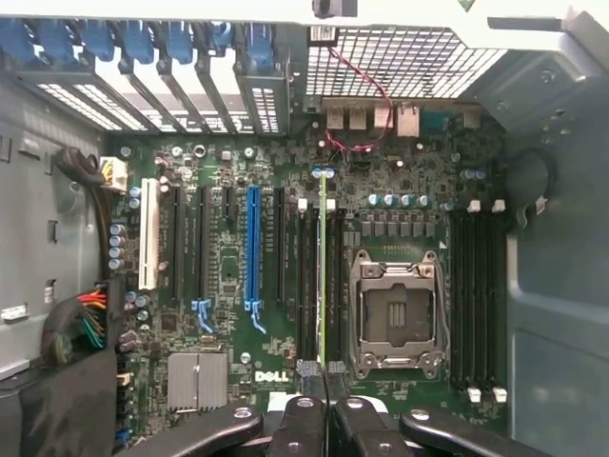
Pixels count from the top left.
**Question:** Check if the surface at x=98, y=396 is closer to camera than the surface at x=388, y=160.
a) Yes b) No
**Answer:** a

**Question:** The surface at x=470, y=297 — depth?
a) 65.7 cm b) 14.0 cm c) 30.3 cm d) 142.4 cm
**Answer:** c

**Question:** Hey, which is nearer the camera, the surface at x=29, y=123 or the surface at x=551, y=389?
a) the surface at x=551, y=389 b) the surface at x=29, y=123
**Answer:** b

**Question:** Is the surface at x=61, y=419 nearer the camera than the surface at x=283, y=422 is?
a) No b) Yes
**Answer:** a

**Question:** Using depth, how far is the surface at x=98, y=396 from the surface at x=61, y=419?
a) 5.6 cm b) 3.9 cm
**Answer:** b

